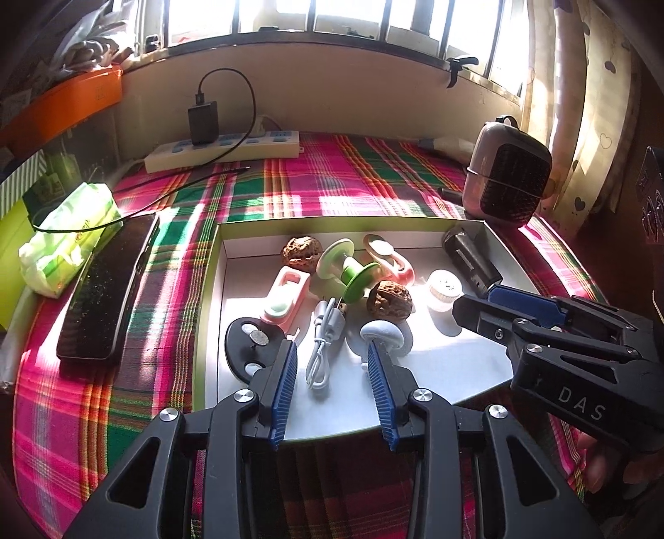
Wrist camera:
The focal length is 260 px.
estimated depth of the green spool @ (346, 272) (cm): 16.8
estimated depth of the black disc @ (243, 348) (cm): 12.3
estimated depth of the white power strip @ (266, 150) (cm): 33.4
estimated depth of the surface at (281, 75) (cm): 35.4
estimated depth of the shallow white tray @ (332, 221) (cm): 19.0
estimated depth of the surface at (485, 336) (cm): 11.5
